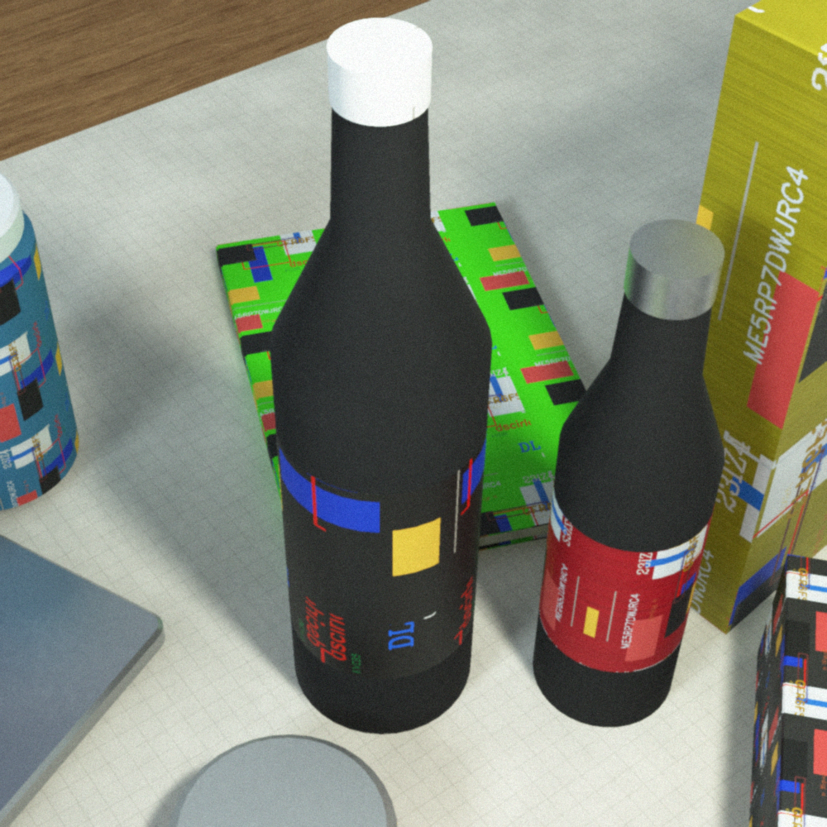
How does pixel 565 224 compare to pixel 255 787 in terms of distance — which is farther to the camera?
pixel 565 224

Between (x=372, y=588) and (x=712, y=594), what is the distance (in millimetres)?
175

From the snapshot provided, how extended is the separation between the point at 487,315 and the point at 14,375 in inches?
10.02

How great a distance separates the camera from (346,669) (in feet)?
1.917

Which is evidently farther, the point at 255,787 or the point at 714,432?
the point at 255,787

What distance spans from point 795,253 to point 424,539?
0.533 ft

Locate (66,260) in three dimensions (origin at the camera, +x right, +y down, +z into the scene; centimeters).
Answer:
(-19.2, -8.4, 82.2)

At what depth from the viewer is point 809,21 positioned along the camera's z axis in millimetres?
472

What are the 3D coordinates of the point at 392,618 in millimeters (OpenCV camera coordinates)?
(-8, 77, 557)

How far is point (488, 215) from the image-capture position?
837mm

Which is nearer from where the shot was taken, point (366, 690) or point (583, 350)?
point (366, 690)

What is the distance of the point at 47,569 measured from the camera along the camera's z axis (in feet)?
2.153

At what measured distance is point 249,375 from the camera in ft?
2.458

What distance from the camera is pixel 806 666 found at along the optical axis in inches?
21.90

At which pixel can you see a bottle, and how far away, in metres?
(381, 411), 0.479 metres

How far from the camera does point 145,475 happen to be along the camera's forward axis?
0.712m

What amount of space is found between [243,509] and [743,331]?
10.35 inches

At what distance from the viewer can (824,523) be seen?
2.178ft
